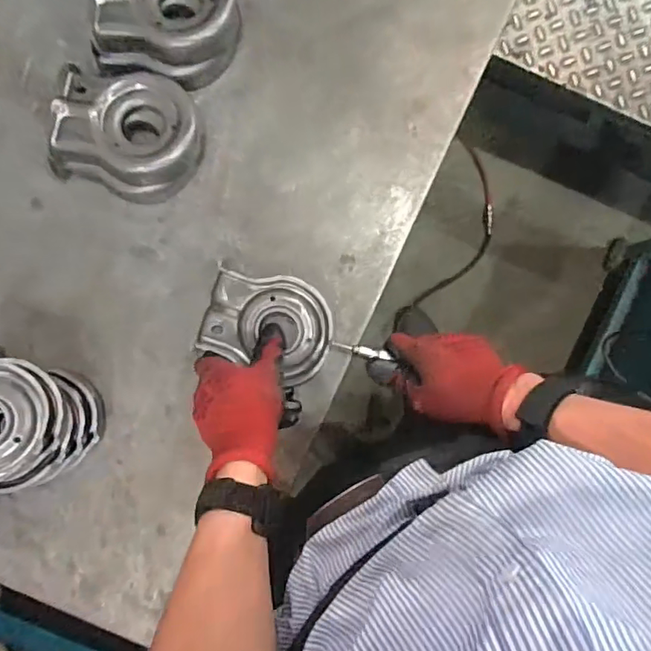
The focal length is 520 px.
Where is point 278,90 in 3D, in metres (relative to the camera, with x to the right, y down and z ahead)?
(-0.043, -0.228, 0.525)

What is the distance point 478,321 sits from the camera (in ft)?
4.00

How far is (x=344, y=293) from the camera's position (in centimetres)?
51.5

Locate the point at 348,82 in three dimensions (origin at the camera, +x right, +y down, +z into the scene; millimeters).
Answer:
(25, -240, 528)

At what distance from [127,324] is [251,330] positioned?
13.0 centimetres

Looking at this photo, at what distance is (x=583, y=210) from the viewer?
1226mm

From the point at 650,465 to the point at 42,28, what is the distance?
0.68 metres

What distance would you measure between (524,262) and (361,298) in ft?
2.86

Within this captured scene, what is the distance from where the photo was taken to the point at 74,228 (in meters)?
0.55

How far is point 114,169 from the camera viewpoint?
511 millimetres

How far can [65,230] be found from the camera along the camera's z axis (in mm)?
550

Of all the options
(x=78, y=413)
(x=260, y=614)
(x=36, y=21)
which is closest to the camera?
(x=260, y=614)

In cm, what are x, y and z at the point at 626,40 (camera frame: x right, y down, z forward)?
(54.6, -51.3, 92.2)

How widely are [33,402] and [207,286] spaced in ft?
0.59

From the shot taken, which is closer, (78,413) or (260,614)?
(260,614)

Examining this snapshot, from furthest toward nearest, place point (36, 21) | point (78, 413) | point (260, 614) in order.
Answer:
point (36, 21) → point (78, 413) → point (260, 614)

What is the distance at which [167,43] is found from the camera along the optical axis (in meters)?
0.50

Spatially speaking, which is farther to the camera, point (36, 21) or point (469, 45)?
point (36, 21)

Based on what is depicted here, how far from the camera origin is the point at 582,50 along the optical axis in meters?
0.92

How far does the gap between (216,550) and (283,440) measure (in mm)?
185

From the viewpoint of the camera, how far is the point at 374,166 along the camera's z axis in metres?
0.52

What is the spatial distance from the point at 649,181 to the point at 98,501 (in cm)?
129.5
